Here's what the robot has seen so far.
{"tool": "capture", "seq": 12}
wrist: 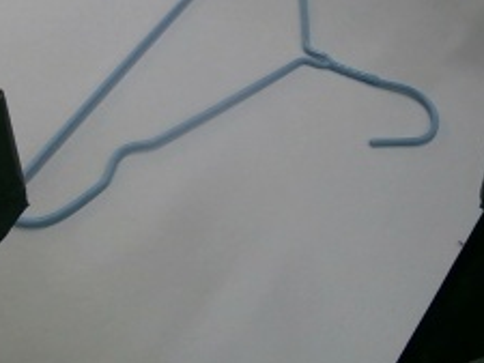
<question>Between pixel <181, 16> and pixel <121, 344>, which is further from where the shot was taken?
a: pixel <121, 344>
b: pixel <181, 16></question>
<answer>b</answer>
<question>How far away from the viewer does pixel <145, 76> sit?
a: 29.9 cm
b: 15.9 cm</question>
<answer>a</answer>
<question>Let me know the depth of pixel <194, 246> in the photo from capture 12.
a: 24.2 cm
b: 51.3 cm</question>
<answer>a</answer>
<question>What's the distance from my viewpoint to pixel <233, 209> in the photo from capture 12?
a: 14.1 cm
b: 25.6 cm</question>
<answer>b</answer>
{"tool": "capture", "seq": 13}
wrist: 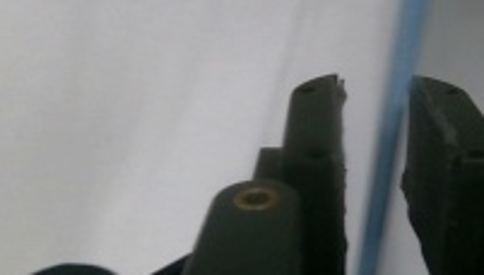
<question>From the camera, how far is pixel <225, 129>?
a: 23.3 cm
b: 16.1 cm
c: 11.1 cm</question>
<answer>a</answer>
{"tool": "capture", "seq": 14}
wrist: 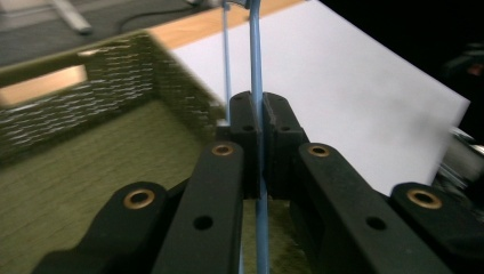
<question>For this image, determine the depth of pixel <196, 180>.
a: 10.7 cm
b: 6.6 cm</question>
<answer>b</answer>
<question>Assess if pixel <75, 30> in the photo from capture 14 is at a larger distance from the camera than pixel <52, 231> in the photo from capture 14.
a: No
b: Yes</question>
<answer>b</answer>
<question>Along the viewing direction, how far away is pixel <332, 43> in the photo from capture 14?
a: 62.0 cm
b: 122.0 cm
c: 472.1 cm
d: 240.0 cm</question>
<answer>a</answer>
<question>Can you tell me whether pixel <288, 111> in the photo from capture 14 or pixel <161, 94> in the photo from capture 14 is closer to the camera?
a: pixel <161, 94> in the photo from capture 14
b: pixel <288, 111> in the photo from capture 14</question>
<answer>b</answer>
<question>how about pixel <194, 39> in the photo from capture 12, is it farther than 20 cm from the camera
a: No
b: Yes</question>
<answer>b</answer>
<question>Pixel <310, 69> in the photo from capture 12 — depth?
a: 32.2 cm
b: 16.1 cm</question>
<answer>a</answer>
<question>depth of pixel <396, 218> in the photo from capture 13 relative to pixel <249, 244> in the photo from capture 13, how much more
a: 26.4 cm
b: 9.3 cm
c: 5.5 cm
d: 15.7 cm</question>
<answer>d</answer>
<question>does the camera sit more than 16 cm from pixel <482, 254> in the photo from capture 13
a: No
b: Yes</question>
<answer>a</answer>
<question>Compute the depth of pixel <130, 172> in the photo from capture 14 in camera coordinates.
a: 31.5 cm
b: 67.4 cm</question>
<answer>a</answer>
